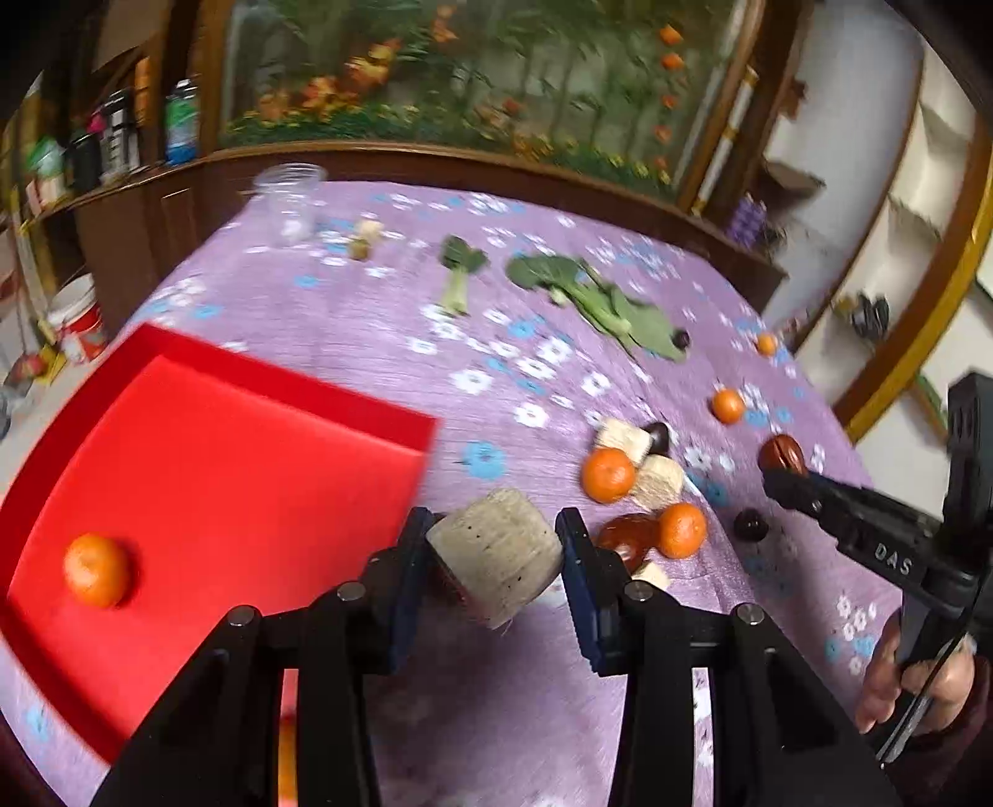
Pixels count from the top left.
- Compared with the shallow red cardboard tray @ (242, 480), which side is the purple floral cloth @ (501, 718) on in the image, left or right?
- right
- To get the small orange @ (608, 472) to the purple floral cloth @ (501, 718), which way does it have to go in the frame: down or up?
- down
- Horizontally in the photo, is the path from the small orange @ (608, 472) to the shallow red cardboard tray @ (242, 480) to the right or to the left?
- left
- The purple floral cloth @ (501, 718) stays put; to reach it, must the small orange @ (608, 472) move farther from the camera or closer to it?
- closer
- If the fingers spread to 8 cm, is the small orange @ (608, 472) too wide for them?
- nope
- If you start at the shallow red cardboard tray @ (242, 480) and move toward the purple floral cloth @ (501, 718) in the picture, do you go down or up?
- down
